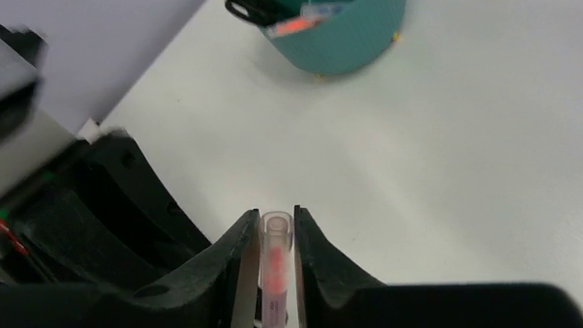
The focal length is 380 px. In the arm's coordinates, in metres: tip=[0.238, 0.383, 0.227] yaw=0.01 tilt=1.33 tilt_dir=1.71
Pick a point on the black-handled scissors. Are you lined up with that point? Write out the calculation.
Black-handled scissors: pixel (246, 4)
Spot straight below the gripper: (277, 216)
Gap right in the picture ≈ -0.085 m
Gap up in the picture ≈ 0.239 m
Picture right, in the arm's axes = (cos(yaw), sin(yaw)) = (cos(0.01), sin(0.01)) = (1.000, 0.010)
Picture up, in the arm's axes = (-sin(yaw), cos(yaw)) = (-0.010, 1.000)
Move = gap right × picture right + gap up × picture up = -0.085 × (1.000, 0.010) + 0.239 × (-0.010, 1.000) = (-0.087, 0.238) m
New position = tip + move = (0.238, 0.383) + (-0.087, 0.238) = (0.151, 0.621) m
Distance to move = √((-0.087)² + 0.238²) = 0.253 m
Lined up (within 0.02 m)? 0.253 ≥ 0.02, so no
